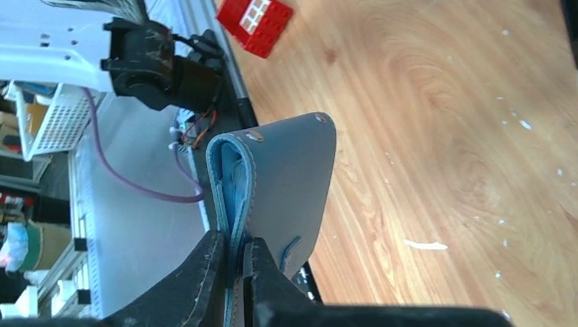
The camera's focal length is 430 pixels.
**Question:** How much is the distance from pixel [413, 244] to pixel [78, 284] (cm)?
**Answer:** Approximately 74.6 cm

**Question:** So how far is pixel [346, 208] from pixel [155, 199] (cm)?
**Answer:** Approximately 36.7 cm

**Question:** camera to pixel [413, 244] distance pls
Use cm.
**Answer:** Approximately 33.3 cm

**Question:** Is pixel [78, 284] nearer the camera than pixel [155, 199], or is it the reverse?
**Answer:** Pixel [155, 199]

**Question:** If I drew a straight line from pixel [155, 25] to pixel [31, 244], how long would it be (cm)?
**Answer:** Approximately 283.6 cm

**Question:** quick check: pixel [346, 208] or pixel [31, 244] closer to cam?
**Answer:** Pixel [346, 208]

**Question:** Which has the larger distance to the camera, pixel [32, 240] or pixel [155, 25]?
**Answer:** Pixel [32, 240]

